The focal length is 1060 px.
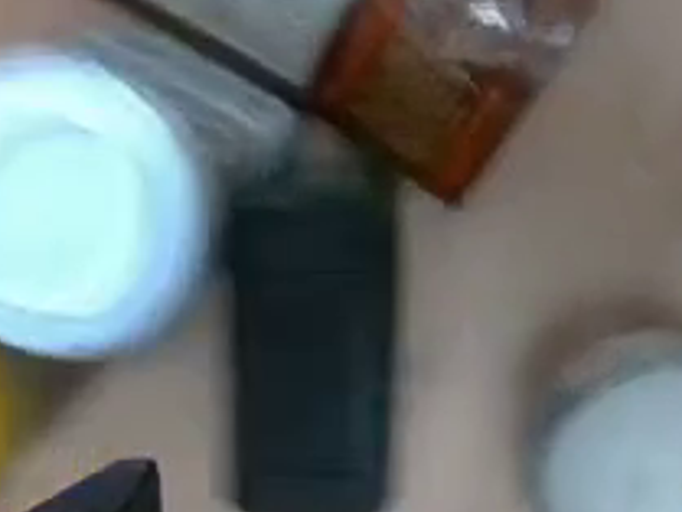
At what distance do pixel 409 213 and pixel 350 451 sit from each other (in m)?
0.087

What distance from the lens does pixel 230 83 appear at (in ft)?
0.814

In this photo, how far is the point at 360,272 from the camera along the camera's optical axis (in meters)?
0.182

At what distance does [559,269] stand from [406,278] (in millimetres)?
37

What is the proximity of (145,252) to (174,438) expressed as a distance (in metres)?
0.130

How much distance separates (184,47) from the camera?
0.825ft

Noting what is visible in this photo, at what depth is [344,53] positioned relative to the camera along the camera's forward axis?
0.779 feet

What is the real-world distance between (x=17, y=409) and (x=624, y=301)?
0.153 meters

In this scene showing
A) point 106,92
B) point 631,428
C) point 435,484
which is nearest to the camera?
point 106,92

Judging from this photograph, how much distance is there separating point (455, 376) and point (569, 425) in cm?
4.2

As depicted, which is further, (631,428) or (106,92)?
(631,428)

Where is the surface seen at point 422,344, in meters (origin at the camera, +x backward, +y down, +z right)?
(-0.266, 0.022, 0.020)

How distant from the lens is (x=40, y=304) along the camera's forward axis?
0.157 m

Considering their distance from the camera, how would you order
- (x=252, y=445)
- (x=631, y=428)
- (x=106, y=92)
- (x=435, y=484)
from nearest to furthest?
(x=106, y=92)
(x=252, y=445)
(x=631, y=428)
(x=435, y=484)

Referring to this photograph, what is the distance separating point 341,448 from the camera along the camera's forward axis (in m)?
0.186

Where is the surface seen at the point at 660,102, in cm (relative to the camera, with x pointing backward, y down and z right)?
(-25.1, -3.6, 7.5)

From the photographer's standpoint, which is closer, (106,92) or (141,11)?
(106,92)

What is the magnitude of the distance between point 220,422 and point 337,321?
102 mm

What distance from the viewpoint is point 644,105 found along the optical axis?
0.826 feet

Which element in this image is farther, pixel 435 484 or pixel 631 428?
pixel 435 484

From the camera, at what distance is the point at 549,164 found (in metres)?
0.256

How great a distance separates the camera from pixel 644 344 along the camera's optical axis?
0.248m

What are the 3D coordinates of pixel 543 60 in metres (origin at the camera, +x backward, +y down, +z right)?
(-0.232, -0.042, 0.044)
